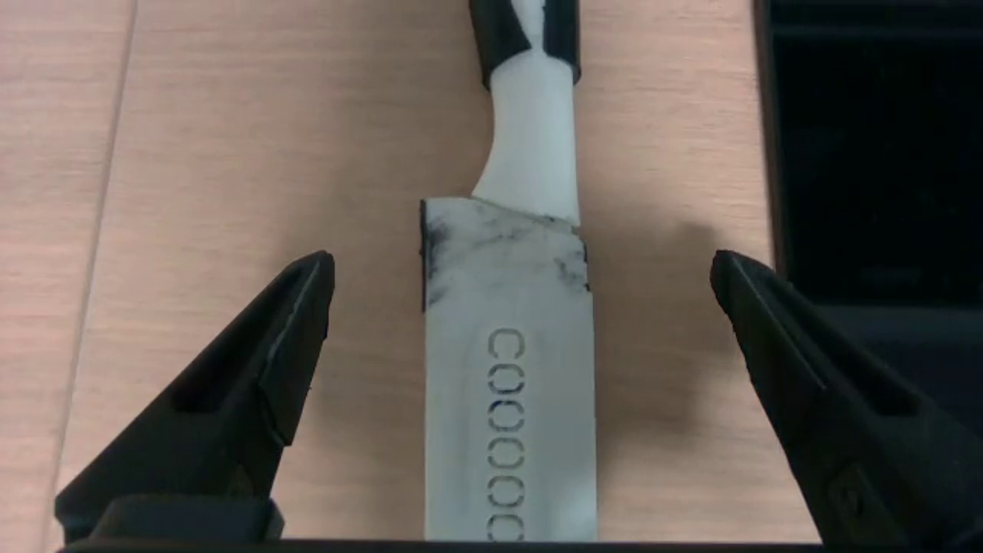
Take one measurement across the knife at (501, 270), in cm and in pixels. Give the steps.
Real span ≈ 3.9 cm
Edges: (425, 271), (586, 269)
Span in the image = √((586 − 425)² + (271 − 269)²) = 161 px
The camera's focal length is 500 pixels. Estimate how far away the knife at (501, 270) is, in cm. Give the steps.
Distance = focal length × real span / span in the image = 500 × 3.9 / 161 = 12.1 cm
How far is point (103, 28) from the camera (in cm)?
17.1
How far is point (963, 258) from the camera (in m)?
0.145
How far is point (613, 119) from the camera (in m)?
0.162
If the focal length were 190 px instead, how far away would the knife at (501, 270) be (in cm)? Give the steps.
Distance = focal length × real span / span in the image = 190 × 3.9 / 161 = 4.6 cm
